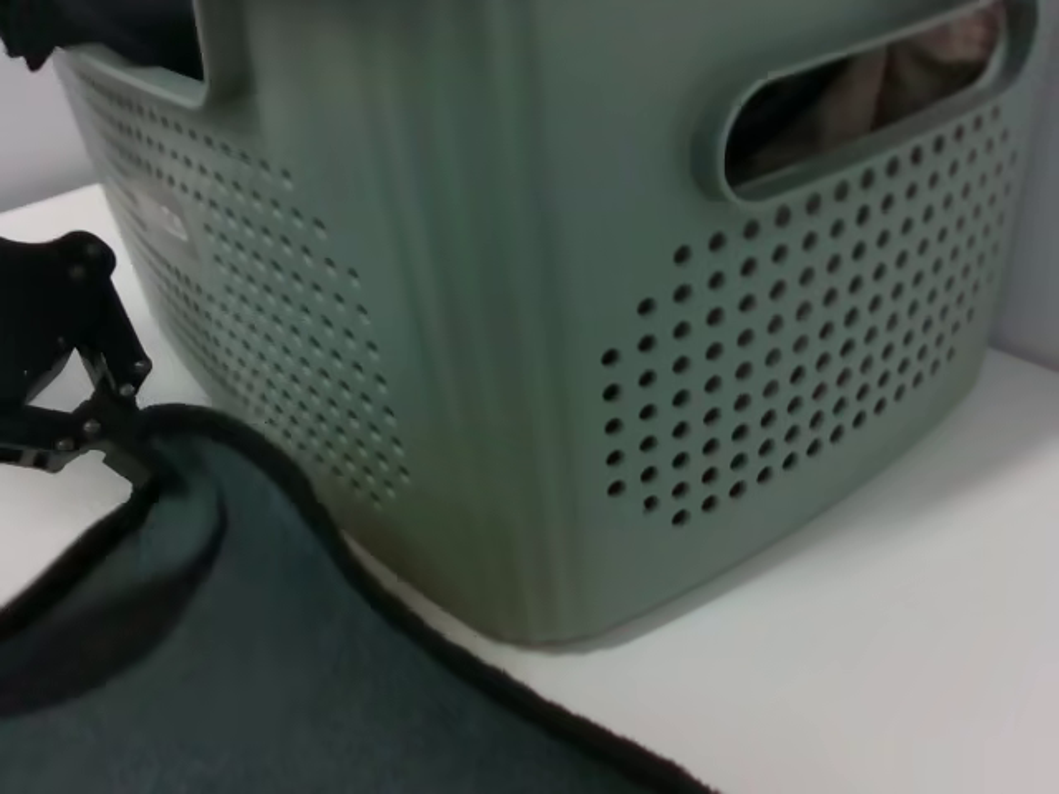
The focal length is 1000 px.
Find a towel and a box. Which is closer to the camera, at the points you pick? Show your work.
Towel: at (214, 660), depth ≈ 29.5 cm
Box: at (548, 296), depth ≈ 22.3 cm
Compare the depths: 22.3 < 29.5
Closer: box
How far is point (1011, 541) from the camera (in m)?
0.33
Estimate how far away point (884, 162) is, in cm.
26.5
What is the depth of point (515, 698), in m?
0.27
